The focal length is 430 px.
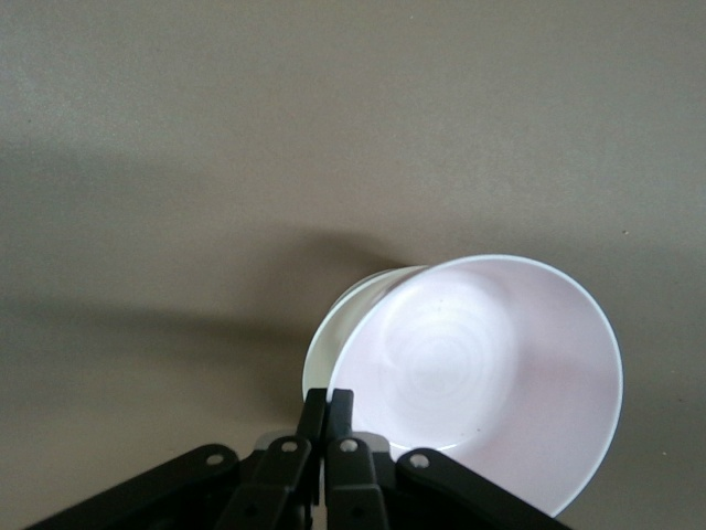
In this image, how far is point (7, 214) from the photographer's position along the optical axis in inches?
8.29

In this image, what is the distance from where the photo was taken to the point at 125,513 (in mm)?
92

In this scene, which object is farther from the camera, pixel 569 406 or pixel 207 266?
pixel 207 266

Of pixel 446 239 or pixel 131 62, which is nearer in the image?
pixel 131 62

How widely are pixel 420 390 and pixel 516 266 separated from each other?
0.247 feet

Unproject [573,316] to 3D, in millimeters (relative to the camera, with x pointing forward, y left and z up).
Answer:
(172, -88, -19)

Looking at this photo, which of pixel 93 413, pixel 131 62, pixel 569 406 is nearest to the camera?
pixel 569 406

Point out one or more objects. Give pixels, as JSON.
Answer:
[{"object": "white bowl", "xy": [337, 332]}]

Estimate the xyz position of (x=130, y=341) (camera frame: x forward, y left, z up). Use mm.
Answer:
(232, 123, -39)

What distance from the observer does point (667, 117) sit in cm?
25.7

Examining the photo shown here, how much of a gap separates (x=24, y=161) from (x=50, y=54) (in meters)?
0.052

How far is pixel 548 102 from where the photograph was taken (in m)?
0.243

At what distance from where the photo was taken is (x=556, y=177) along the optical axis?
9.94 inches

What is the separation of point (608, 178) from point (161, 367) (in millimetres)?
285

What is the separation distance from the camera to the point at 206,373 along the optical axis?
0.243 metres

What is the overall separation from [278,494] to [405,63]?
211mm

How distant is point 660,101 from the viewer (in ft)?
0.833

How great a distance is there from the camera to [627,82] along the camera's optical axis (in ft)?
0.814
